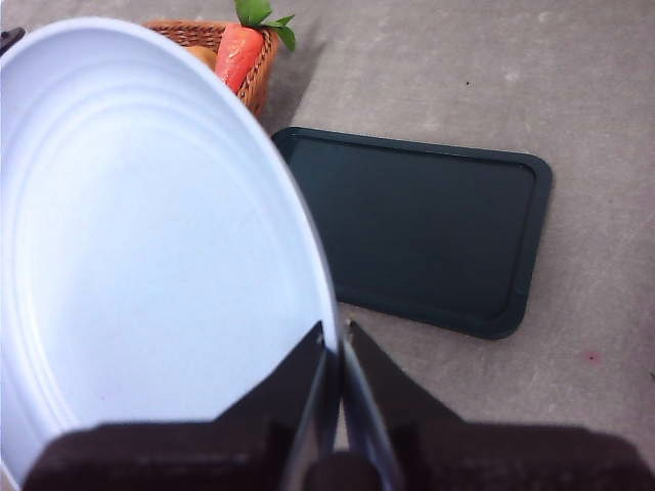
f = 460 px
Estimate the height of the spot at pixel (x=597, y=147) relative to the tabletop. around 0.0 in
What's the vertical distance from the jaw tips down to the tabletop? around 9.2 in
